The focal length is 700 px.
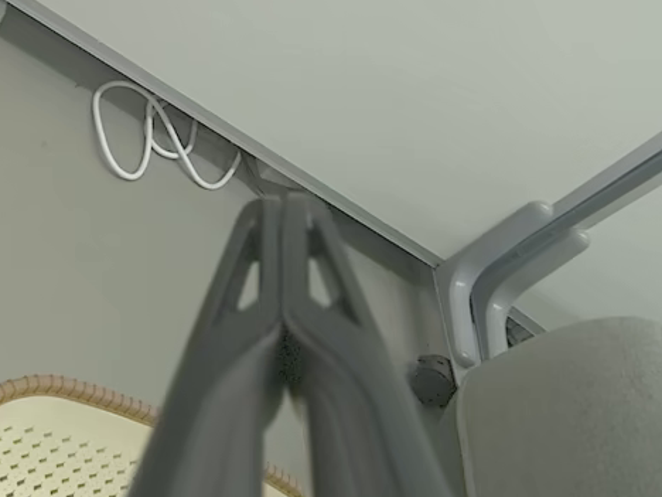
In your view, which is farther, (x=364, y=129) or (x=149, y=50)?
(x=364, y=129)

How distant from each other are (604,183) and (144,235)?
1.876ft

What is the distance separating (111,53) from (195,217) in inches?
8.35

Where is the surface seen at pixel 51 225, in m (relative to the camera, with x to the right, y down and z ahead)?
(-0.272, -0.022, 0.662)

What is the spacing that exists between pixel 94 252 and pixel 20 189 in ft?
0.313

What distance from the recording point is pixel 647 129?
0.819m

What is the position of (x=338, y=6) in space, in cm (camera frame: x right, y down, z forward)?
(1.0, -25.5, 70.4)

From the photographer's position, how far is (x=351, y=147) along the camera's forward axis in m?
0.843

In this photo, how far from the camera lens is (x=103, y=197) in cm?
72.8

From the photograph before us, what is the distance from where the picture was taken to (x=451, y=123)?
0.815 m

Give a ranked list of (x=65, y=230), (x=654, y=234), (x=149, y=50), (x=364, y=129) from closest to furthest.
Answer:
(x=65, y=230) < (x=149, y=50) < (x=364, y=129) < (x=654, y=234)

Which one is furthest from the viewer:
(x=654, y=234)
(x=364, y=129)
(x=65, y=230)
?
(x=654, y=234)

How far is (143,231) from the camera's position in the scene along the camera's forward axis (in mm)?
739

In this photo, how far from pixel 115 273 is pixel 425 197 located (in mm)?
413

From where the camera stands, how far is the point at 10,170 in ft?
2.171

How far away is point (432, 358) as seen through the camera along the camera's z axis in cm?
92.5

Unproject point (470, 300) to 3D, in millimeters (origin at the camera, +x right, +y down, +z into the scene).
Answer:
(205, 75, 1032)

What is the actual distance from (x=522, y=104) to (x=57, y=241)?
53.1 centimetres

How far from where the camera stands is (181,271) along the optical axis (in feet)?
2.455

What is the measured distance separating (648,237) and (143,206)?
671 mm

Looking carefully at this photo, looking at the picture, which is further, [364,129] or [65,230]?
[364,129]

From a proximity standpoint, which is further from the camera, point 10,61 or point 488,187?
point 488,187

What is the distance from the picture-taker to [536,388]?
68.4cm
